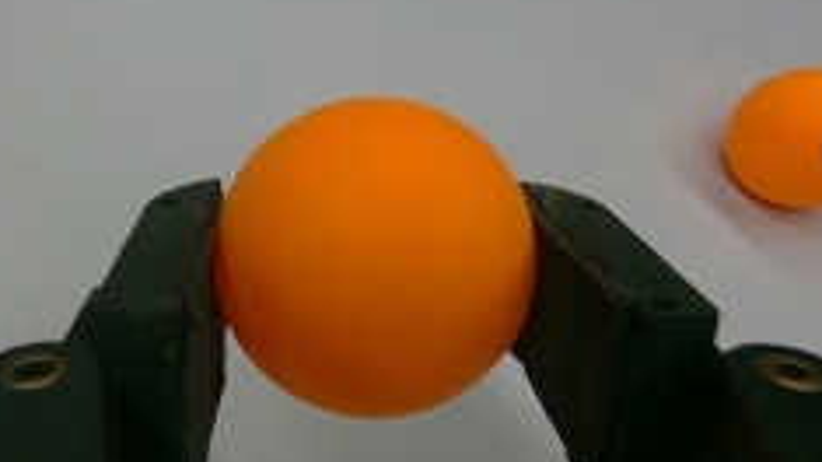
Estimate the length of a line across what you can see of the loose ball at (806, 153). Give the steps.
Real size ≈ 3.9 cm
Endpoints: (806, 68), (806, 208)
Apparent size = 208 − 68 = 140 px
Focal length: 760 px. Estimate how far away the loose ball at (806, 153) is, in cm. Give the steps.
Depth = focal length × real size ÷ apparent size = 760 × 3.9 ÷ 140 = 21.2 cm
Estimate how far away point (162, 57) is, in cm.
22.1
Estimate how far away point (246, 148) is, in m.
0.207
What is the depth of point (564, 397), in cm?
8.3
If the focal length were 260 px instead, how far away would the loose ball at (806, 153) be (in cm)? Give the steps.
Depth = focal length × real size ÷ apparent size = 260 × 3.9 ÷ 140 = 7.2 cm
